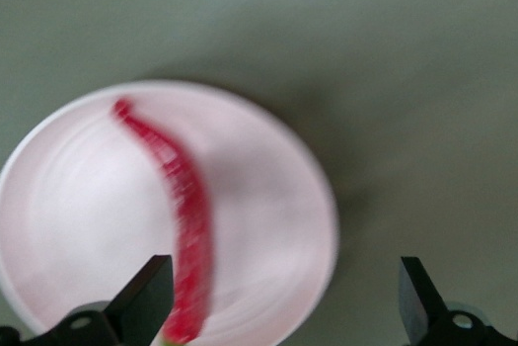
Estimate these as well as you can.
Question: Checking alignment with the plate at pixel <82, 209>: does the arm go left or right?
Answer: To reach the plate at pixel <82, 209>, the hand has to go left.

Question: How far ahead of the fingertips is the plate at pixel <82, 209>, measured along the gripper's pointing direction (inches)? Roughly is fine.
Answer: The fingertips would draw even with the plate at pixel <82, 209> after a forward move of 3 inches.

